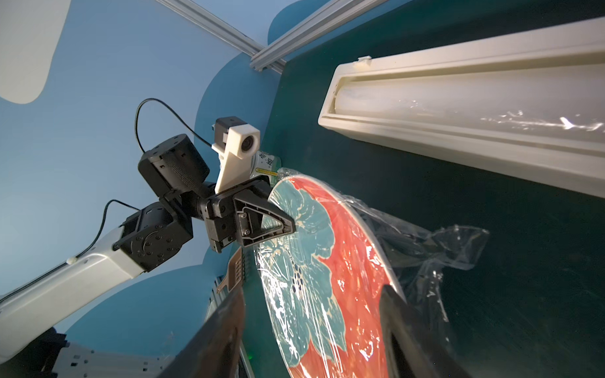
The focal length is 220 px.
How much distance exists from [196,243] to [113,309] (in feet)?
0.938

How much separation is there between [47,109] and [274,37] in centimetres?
56.8

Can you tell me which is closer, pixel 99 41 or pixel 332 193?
pixel 332 193

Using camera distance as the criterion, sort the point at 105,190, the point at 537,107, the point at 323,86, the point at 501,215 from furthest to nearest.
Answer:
the point at 105,190 → the point at 323,86 → the point at 501,215 → the point at 537,107

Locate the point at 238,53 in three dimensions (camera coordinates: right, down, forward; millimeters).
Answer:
(-203, -402, 692)

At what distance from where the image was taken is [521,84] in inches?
6.32

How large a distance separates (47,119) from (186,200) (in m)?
0.508

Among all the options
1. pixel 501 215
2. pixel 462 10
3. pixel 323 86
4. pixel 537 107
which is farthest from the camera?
pixel 323 86

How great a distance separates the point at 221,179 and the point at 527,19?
1.213ft

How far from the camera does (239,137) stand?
9.57 inches

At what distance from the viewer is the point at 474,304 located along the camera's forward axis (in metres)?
0.210

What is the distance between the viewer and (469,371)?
20.4 centimetres

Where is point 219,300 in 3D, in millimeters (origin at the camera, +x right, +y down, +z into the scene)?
(-268, 336, 732)

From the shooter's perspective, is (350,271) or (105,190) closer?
(350,271)

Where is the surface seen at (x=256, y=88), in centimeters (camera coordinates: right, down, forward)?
(-15.5, -31.6, 73.9)

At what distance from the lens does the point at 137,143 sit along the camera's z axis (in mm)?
602

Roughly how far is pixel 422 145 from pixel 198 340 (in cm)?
23.6

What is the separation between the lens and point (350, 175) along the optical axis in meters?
0.381

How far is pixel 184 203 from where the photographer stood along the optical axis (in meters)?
0.310

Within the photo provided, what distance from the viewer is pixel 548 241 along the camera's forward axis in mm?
181

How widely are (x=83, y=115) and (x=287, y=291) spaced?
65.9cm

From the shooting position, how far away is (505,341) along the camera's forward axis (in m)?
0.190
